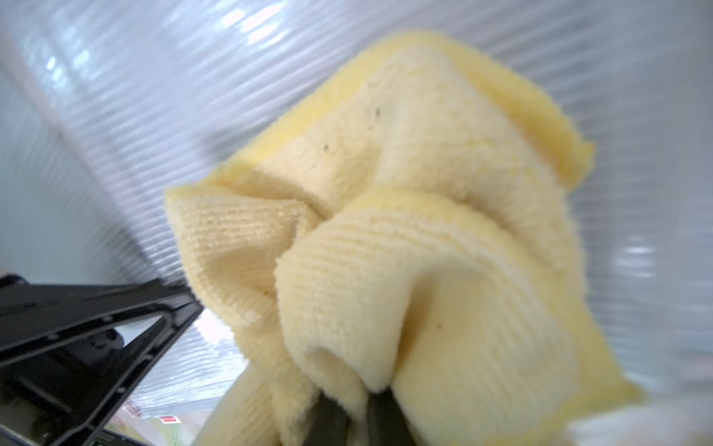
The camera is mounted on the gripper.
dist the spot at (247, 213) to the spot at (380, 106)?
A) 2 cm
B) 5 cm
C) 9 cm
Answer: B) 5 cm
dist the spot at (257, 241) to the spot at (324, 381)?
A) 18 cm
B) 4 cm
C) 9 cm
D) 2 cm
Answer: B) 4 cm
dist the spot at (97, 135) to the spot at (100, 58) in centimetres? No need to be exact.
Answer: 3 cm.
